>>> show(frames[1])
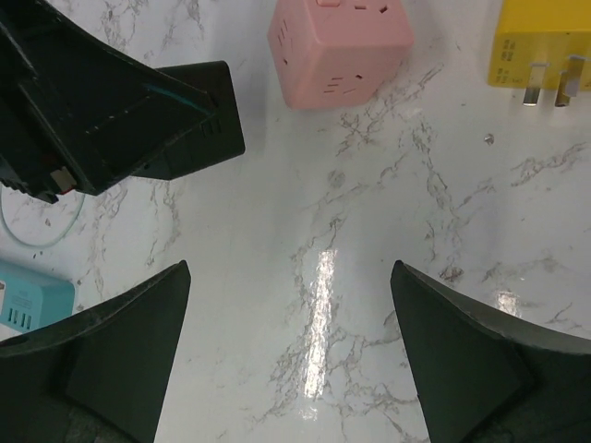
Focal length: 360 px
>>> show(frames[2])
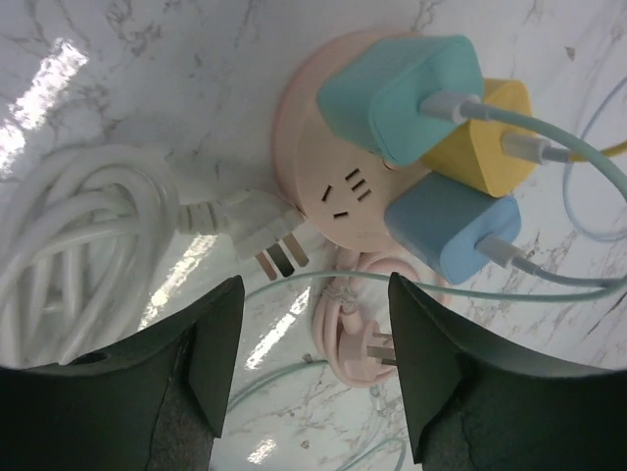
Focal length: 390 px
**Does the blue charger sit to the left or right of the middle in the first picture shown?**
left

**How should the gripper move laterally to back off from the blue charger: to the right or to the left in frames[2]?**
left

